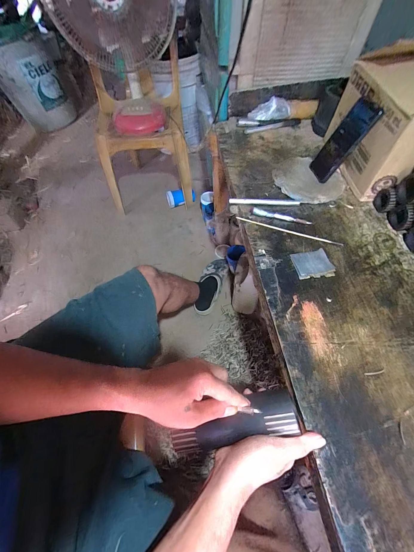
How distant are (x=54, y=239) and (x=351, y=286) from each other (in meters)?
1.295

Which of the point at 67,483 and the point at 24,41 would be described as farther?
the point at 24,41

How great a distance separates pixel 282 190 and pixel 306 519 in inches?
34.17

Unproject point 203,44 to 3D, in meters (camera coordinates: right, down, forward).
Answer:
(-0.016, -1.100, 1.103)

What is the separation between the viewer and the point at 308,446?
285 millimetres

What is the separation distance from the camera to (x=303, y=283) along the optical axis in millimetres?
429

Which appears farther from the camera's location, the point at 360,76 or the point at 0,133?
the point at 0,133

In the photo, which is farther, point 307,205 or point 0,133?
point 0,133

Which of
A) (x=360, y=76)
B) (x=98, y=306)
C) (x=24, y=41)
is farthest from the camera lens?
(x=24, y=41)

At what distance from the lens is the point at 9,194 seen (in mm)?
1355

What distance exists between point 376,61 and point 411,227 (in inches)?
13.10

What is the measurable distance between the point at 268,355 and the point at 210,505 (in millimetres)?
604

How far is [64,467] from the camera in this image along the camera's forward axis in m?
0.313

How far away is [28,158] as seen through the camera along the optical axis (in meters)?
1.583

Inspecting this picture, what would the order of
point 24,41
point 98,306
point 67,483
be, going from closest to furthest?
point 67,483 < point 98,306 < point 24,41

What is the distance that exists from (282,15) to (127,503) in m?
1.025

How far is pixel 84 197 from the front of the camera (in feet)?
4.865

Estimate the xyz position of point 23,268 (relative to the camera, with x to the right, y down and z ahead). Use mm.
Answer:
(-878, -35, 1109)

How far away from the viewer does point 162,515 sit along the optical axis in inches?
12.28

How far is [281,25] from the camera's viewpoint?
0.588m

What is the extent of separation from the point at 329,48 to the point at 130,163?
121.5cm

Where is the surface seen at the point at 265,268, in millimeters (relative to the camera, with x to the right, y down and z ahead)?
(115, -14, 451)

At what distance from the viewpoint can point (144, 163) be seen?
1.500m
